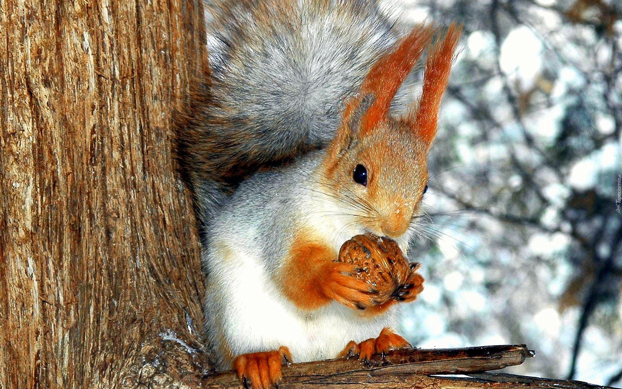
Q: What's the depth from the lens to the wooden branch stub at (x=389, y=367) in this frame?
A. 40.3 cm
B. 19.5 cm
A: A
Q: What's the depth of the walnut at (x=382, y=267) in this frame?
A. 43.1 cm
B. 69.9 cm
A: A
